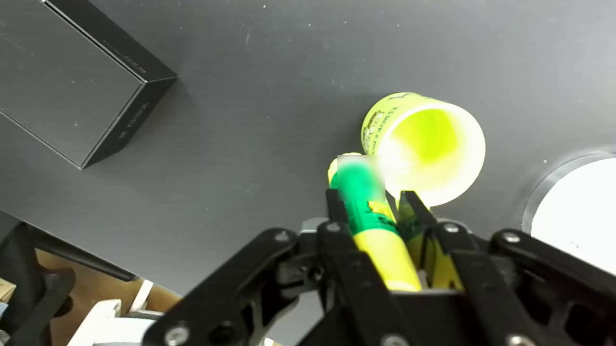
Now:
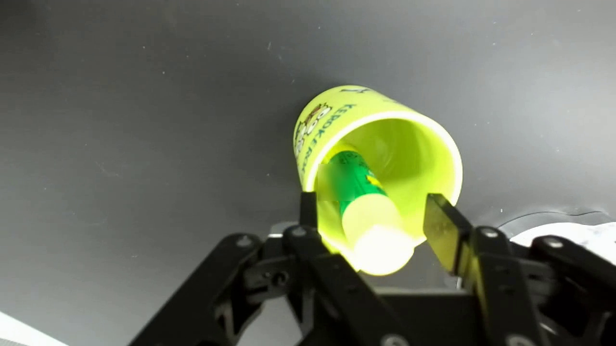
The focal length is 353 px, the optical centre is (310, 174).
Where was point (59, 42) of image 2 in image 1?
[206, 113]
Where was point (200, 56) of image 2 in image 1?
[290, 100]
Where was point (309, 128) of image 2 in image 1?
[371, 129]
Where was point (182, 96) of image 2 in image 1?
[282, 129]
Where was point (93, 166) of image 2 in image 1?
[234, 187]
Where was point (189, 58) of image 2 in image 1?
[283, 103]
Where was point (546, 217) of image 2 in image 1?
[590, 158]
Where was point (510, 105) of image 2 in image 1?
[527, 76]
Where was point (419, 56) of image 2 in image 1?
[442, 59]
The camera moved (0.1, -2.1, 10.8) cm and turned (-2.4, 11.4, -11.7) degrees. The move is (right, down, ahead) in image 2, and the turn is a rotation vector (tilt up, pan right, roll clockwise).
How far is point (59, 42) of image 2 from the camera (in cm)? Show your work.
In image 1: (206, 113)
Lens distortion: small
Without the rotation = (206, 113) rotated by (2.4, -11.4, 11.7) degrees = (141, 63)
Disparity in x = 141 - 59 = 82 px
Pixels from centre = 141 - 310 = -169 px
Depth = (focal length * move right - pixels from centre * move ahead) / disparity = (353 * 0.1 - (-169) * 10.8) / 82 = (35.3 - (-1825.2)) / 82 = 1860.5 / 82 = 22.7 cm
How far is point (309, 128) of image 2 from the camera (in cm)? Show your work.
In image 1: (371, 129)
Lens distortion: small
Without the rotation = (371, 129) rotated by (2.4, -11.4, 11.7) degrees = (310, 121)
Disparity in y = 121 - 128 = -7 px, too small to triangulate
Estimated depth ~ 21.5 cm
